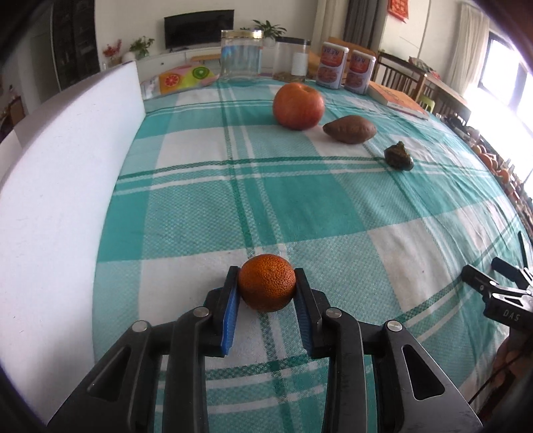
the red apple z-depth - 21.8 cm.
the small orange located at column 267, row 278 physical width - 2.9 cm.
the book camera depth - 40.7 cm.
